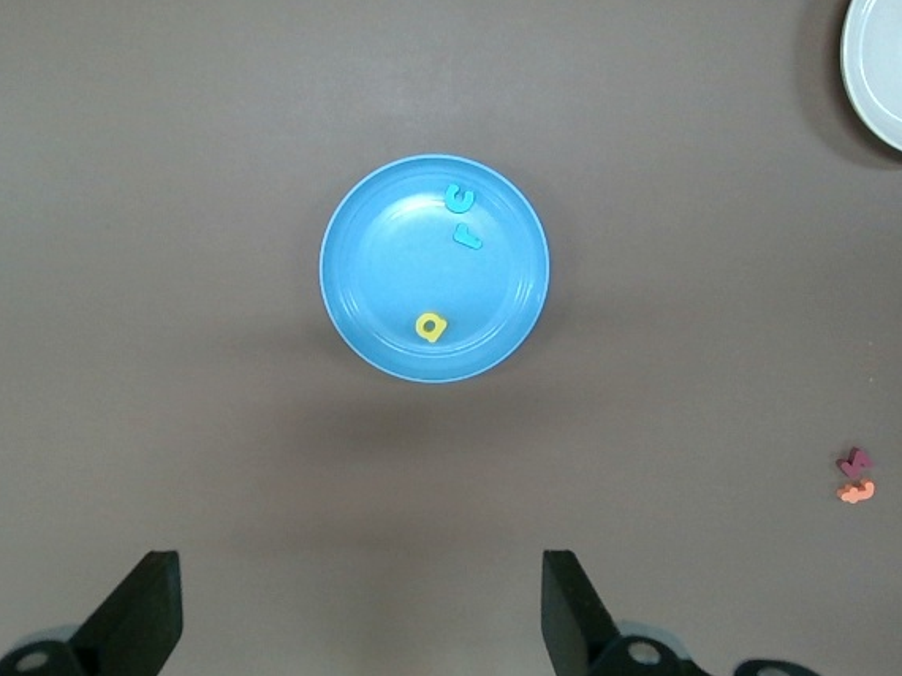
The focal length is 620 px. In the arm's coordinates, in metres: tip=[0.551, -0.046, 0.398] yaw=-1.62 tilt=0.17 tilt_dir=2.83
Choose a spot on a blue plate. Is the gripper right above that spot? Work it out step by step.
Blue plate: at (367, 262)
Spot straight below the gripper: (409, 290)
Offset right in the image ≈ -0.036 m
Offset up in the image ≈ 0.026 m
Image right, in the arm's axes = (cos(yaw), sin(yaw)) = (cos(-1.62), sin(-1.62)) = (-0.049, -0.999)
Image up, in the arm's axes = (-sin(yaw), cos(yaw)) = (0.999, -0.049)
Move = offset right × image right + offset up × image up = -0.036 × (-0.049, -0.999) + 0.026 × (0.999, -0.049) = (0.028, 0.035) m
Goal = tip + move = (0.551, -0.046) + (0.028, 0.035) = (0.579, -0.011) m
Distance to move = √(0.028² + 0.035²) = 0.045 m
Lined up (within 0.02 m)? 0.045 ≥ 0.02, so no
